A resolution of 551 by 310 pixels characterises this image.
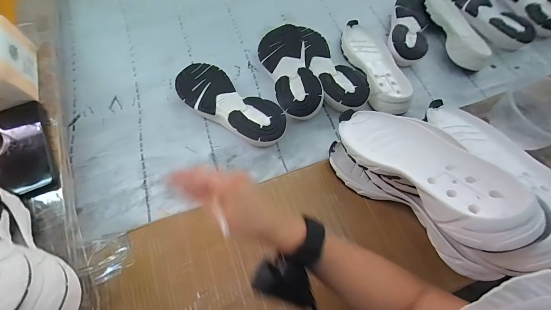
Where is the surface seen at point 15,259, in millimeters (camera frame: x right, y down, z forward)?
(-271, 109, 275)

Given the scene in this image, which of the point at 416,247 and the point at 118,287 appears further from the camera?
the point at 416,247

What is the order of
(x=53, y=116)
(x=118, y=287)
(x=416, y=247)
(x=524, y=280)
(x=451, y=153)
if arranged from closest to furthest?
(x=524, y=280), (x=451, y=153), (x=118, y=287), (x=416, y=247), (x=53, y=116)

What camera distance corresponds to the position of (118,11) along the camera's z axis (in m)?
0.656

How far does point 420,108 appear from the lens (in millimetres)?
596

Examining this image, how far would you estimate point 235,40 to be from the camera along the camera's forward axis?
2.098 feet

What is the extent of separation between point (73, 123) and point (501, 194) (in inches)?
27.31

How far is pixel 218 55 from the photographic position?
617mm

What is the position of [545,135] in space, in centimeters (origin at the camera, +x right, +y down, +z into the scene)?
(45.5, -3.3, 44.4)

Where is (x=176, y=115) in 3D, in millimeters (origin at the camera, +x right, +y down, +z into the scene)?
(-205, -81, 541)

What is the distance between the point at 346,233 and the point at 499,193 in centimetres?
21.0

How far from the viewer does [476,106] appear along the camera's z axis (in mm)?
539

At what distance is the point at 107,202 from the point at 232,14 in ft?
1.720

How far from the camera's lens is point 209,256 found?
0.393 m

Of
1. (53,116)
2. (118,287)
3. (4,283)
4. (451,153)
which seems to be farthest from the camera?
(53,116)

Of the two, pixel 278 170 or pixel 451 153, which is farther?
pixel 278 170

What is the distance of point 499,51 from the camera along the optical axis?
0.617 metres

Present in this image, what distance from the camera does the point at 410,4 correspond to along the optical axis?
0.699m

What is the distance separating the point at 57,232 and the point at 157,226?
5.81 inches

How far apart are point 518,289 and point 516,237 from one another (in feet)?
0.159

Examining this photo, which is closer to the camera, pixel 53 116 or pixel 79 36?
pixel 53 116

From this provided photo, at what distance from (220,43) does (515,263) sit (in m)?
0.649

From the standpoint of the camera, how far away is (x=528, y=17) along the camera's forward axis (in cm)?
67.9
